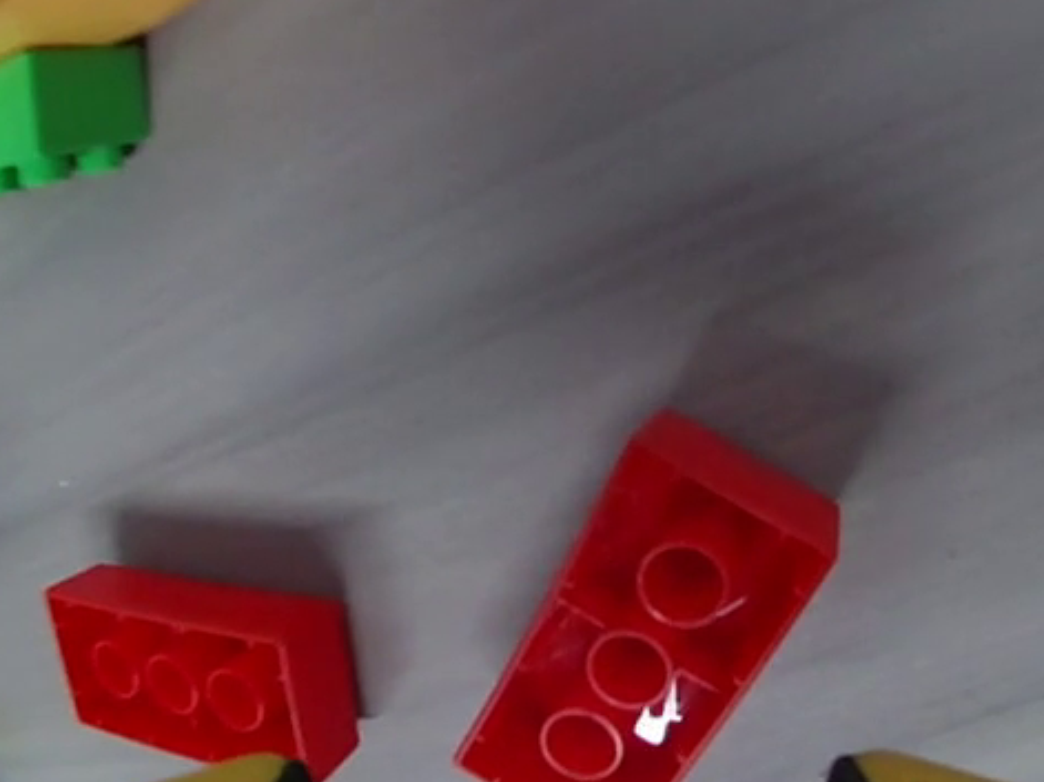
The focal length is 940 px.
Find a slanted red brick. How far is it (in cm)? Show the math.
Position in the image: (648, 661)
Edge pixels: (556, 583), (745, 692)
Size in pixels = sqrt((745 - 556)**2 + (692 - 583)**2) = 218 px
Physical size ~ 3.0 cm
Distance from the camera = focal length * physical size / size in pixels = 940 * 3.0 / 218 = 12.9 cm
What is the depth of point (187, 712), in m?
0.15
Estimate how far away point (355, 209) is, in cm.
15.1
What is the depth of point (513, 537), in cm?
15.1
